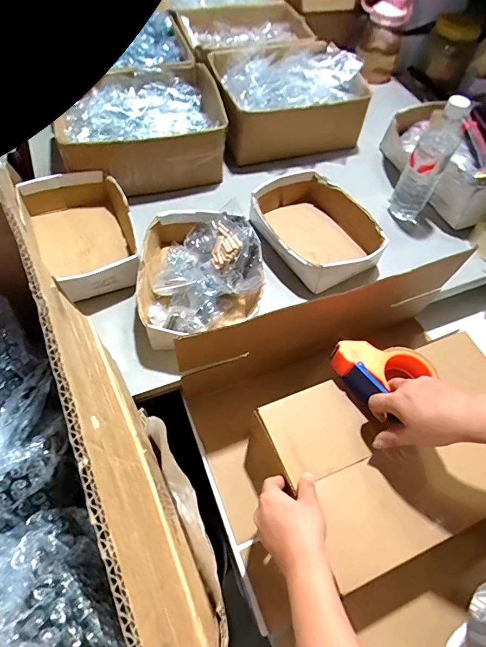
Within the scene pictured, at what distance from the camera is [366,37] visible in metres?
1.260

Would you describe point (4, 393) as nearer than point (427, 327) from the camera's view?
Yes

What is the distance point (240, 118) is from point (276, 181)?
0.170 metres

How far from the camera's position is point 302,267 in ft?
2.103

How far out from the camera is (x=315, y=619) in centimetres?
34.0

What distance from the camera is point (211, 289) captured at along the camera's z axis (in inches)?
23.77

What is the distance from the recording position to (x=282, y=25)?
3.810ft

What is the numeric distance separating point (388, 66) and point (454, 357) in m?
1.129

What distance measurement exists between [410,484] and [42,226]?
0.741 metres

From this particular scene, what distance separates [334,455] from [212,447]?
0.203m

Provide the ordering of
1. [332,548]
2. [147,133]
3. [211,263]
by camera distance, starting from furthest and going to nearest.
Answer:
[147,133], [211,263], [332,548]

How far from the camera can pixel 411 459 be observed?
0.495 m

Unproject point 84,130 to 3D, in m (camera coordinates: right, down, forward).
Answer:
(-0.316, -0.385, 0.752)

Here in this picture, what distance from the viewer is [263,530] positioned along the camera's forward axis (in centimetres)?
42.6

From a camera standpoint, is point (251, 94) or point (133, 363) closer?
point (133, 363)

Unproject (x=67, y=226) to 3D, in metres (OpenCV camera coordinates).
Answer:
(-0.335, -0.185, 0.719)

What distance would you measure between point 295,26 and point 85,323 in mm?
1233

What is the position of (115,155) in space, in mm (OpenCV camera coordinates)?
(-244, -321, 719)

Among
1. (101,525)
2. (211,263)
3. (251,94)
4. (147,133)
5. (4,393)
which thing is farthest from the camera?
(251,94)

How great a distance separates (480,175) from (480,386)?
0.410 m

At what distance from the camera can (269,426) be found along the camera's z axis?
1.697 feet

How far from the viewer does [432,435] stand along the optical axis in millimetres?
421

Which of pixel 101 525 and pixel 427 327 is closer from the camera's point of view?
pixel 101 525
